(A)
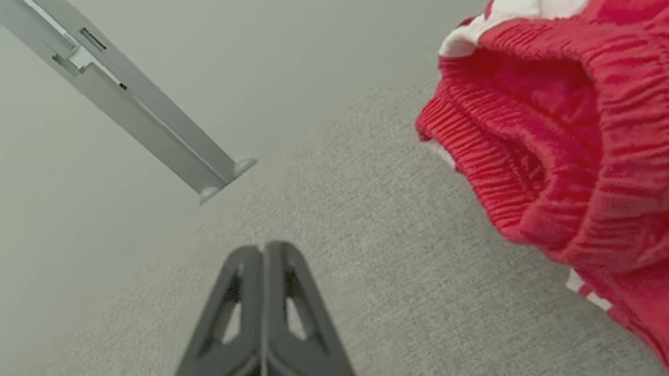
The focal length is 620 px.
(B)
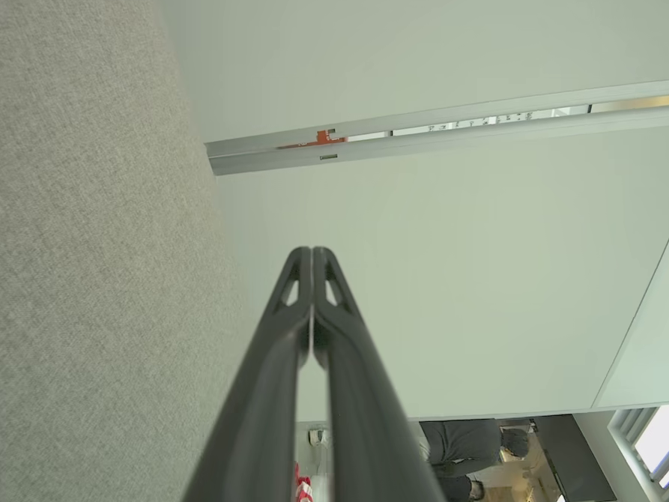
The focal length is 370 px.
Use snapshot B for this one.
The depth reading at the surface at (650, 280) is 920 mm.
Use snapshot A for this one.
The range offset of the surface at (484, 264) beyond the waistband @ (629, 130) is 100 mm.
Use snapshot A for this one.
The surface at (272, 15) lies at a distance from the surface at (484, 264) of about 559 mm.
